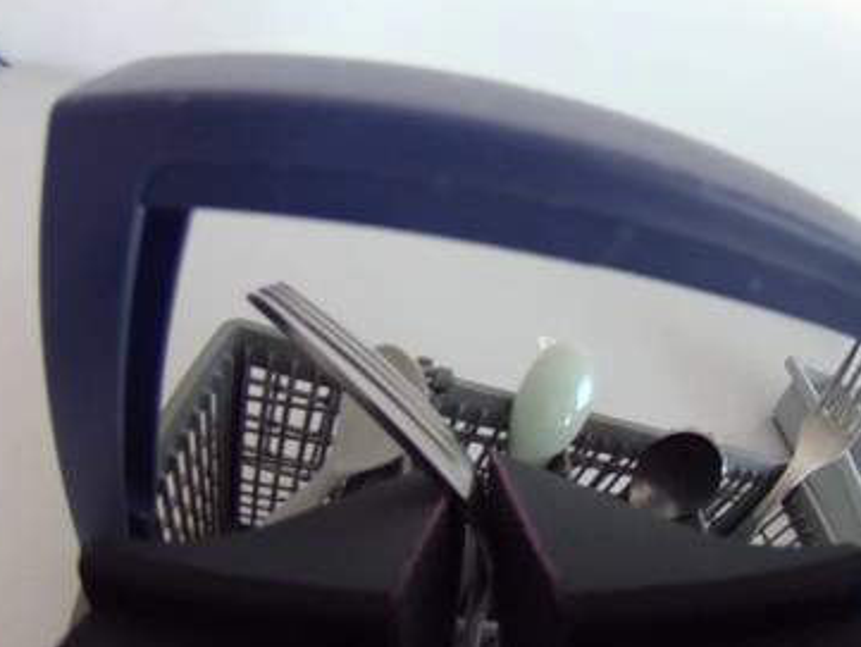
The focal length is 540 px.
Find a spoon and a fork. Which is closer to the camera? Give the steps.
Spoon: pixel (554, 399), depth ≈ 15.4 cm
Fork: pixel (840, 411), depth ≈ 18.6 cm
Comparison: 15.4 < 18.6
Closer: spoon
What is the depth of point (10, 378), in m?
0.203
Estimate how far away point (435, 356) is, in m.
0.351
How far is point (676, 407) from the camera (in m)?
0.413
